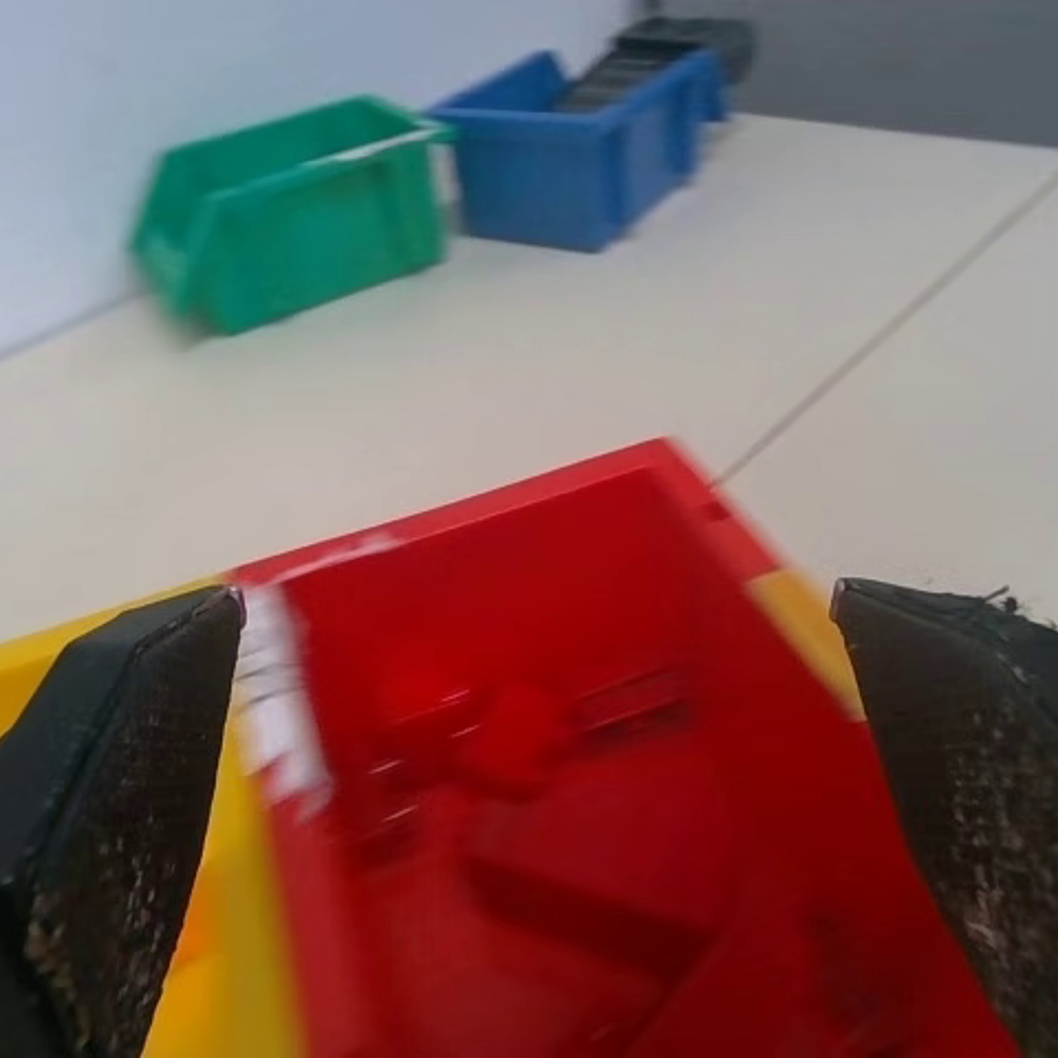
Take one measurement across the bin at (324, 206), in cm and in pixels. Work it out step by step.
True size ≈ 20.1 cm
Edge pixels: (140, 259), (430, 176)
Size in the image = √((430 − 140)² + (259 − 176)²) = 302 px
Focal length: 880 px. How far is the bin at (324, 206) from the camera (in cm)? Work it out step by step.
Distance from the camera = focal length × true size / size in the image = 880 × 20.1 / 302 = 58.6 cm
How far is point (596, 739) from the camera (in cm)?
25.8
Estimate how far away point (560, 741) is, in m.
0.255
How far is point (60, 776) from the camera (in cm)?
6.2
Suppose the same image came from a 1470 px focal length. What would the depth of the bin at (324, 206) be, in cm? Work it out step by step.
Distance from the camera = focal length × true size / size in the image = 1470 × 20.1 / 302 = 97.8 cm
